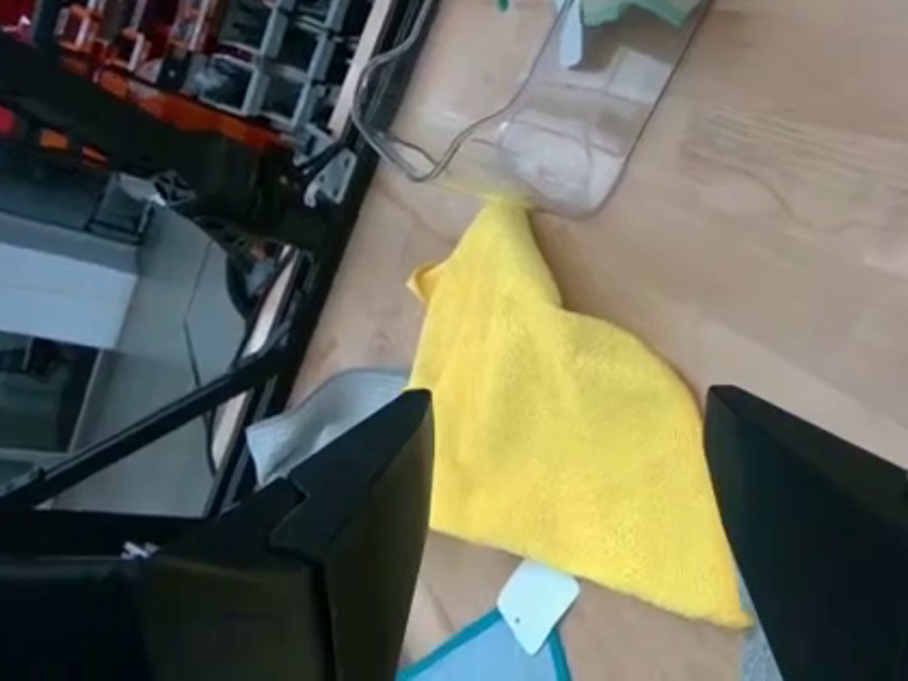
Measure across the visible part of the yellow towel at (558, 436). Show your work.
Real size ≈ 23.0 cm
Edge pixels: (503, 196), (591, 580)
Size in the image = √((591 - 503)² + (580 - 196)²) = 394 px
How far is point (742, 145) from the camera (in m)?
0.328
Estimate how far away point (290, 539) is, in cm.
6.1
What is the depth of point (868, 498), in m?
0.068
